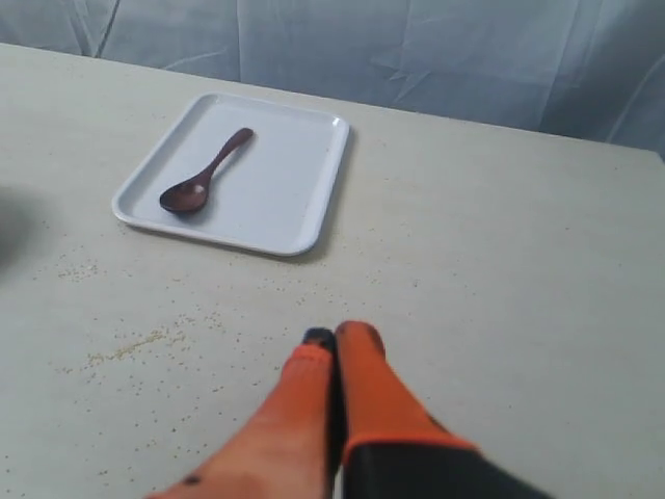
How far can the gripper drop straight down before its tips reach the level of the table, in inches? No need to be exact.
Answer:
The drop is 9 inches.
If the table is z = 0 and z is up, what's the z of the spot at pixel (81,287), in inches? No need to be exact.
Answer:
It's 0 inches up.
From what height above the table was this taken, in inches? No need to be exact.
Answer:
The camera is at 13 inches.
